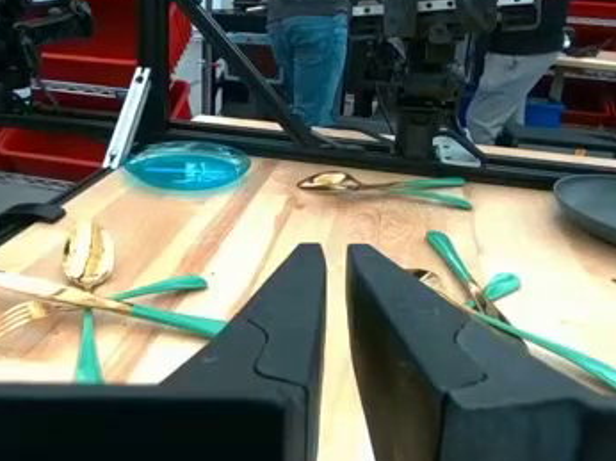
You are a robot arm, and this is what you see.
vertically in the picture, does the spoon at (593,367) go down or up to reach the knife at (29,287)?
up
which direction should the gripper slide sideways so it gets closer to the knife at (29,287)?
left
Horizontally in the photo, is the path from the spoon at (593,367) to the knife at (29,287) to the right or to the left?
left
